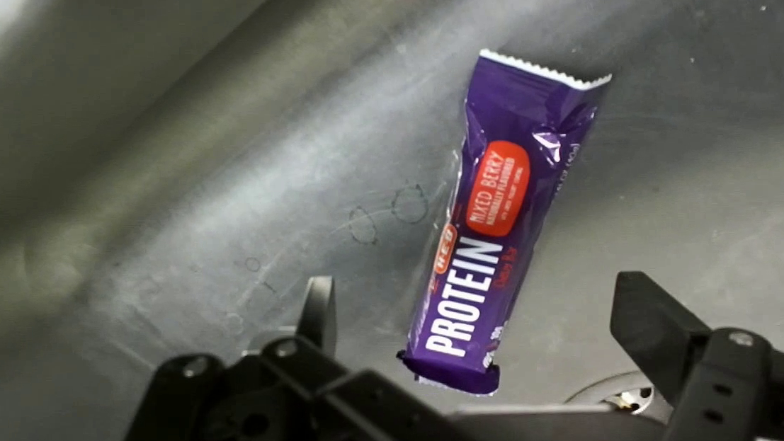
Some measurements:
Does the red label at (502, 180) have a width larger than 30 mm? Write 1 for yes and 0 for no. 0
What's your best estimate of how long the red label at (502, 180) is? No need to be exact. 36 mm
